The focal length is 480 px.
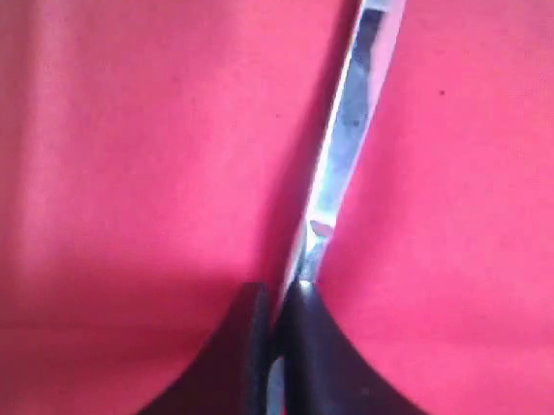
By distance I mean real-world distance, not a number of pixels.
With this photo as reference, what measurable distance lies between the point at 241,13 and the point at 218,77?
0.057 feet

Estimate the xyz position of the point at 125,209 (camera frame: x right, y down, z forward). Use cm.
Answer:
(-3.8, 0.0, 11.9)

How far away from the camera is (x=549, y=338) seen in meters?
0.141

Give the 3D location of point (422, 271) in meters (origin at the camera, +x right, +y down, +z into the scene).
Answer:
(0.040, 0.017, 0.132)

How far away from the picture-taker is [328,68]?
0.409ft

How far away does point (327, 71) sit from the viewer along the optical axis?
4.91 inches

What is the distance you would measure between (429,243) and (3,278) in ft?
0.356

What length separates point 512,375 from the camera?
0.457ft

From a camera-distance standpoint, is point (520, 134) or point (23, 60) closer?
point (23, 60)

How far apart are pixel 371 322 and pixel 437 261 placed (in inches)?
0.97

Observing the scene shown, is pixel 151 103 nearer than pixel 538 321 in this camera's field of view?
Yes

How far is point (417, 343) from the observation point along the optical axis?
13.3 centimetres

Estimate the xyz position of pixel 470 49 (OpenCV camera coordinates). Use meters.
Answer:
(0.054, -0.044, 0.132)

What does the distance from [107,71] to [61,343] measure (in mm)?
67

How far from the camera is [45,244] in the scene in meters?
0.116

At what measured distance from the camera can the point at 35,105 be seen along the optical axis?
0.114 m

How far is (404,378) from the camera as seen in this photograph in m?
0.133

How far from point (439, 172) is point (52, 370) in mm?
111

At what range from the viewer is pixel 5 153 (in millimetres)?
114
